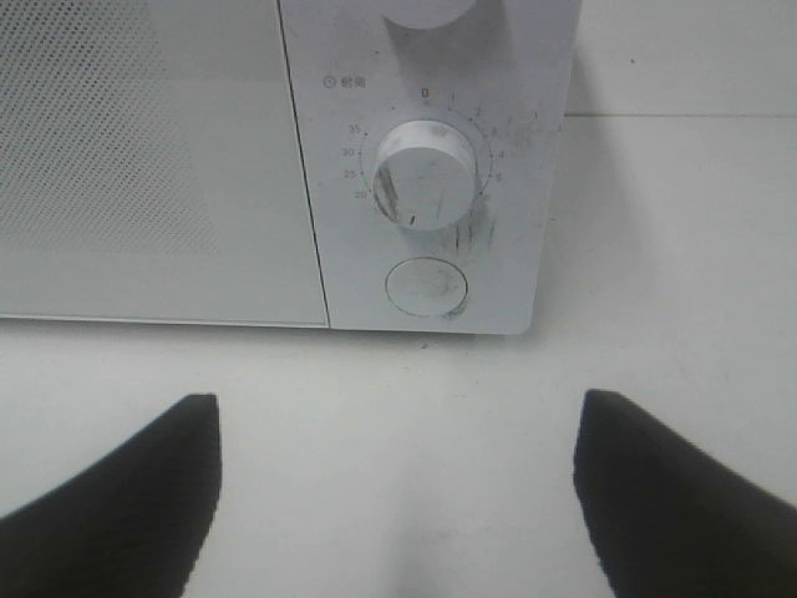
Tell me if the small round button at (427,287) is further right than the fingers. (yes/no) Yes
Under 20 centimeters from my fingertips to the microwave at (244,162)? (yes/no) Yes
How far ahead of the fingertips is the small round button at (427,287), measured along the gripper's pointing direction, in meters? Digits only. 0.149
